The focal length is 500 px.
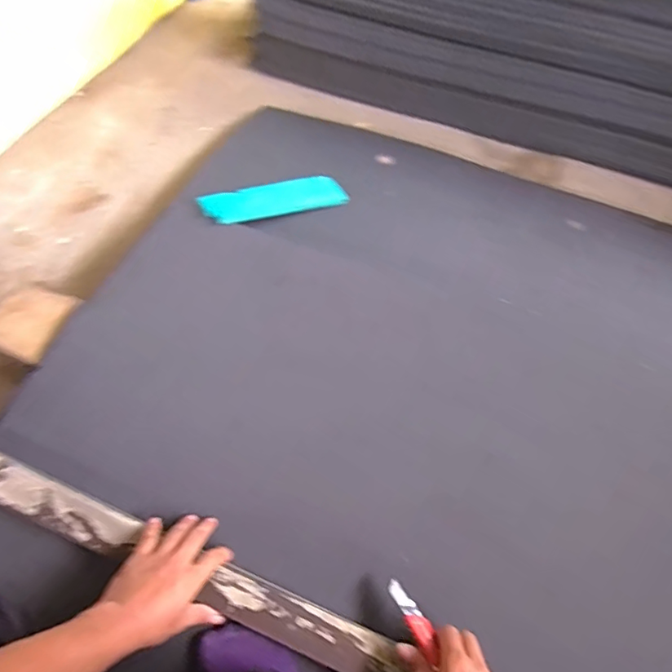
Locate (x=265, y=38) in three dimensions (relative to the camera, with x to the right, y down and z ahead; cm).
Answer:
(-18.2, -76.5, 129.2)

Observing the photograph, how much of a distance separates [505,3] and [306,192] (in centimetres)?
76.6

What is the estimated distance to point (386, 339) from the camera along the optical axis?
1.00m

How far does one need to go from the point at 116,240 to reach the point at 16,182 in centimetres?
29.6

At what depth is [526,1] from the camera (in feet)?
4.07

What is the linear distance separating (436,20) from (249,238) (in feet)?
2.73

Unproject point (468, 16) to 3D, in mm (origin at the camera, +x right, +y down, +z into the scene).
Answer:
(335, -808, 1271)

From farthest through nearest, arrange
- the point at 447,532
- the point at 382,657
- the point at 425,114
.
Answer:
the point at 425,114 → the point at 447,532 → the point at 382,657

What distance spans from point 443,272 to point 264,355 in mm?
391

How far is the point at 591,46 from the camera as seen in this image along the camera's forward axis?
1.27m

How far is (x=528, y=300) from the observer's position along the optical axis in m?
0.98

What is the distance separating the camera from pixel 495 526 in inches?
37.92

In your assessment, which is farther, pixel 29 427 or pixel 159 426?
pixel 159 426

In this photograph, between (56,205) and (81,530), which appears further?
(56,205)

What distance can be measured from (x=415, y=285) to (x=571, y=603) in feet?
2.08

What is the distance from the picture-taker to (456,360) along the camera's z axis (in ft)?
3.28

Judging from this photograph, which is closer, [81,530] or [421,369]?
[81,530]

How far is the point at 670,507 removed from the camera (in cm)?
83.1

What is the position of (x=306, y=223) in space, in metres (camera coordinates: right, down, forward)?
(-0.057, -0.216, 0.962)

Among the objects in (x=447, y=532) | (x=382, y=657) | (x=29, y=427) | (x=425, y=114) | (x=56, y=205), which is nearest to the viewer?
(x=382, y=657)

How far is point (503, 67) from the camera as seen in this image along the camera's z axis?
1366mm

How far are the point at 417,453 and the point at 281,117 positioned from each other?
795 millimetres

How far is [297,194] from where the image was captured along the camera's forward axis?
988 mm
